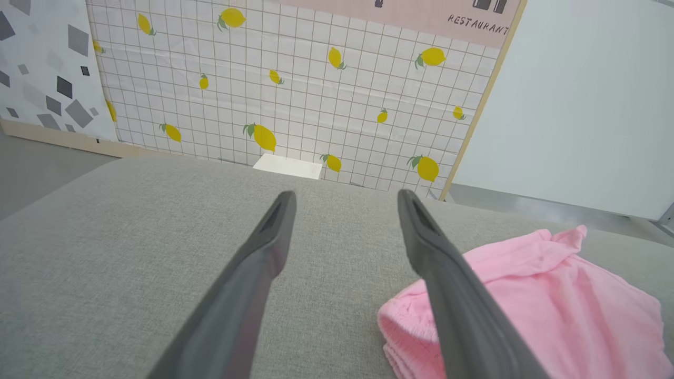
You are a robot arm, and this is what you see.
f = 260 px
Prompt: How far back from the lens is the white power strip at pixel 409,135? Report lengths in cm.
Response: This image doesn't seem to have a white power strip in it.

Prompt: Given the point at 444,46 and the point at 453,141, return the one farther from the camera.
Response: the point at 453,141

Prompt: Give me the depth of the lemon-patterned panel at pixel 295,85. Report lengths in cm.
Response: 81.0 centimetres

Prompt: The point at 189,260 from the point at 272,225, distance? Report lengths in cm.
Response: 20.5 centimetres

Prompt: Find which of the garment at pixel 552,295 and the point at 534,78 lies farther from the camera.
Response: the point at 534,78

